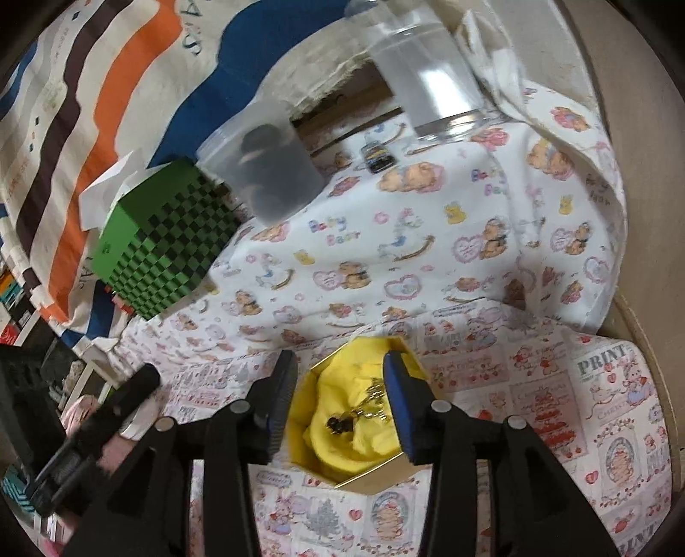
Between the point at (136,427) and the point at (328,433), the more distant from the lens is the point at (136,427).
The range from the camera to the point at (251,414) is 7.5 cm.
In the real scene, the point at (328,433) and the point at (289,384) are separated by 11.2 cm, point to point.
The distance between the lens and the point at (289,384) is 10.1 cm.
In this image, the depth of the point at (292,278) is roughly 25.5 cm.
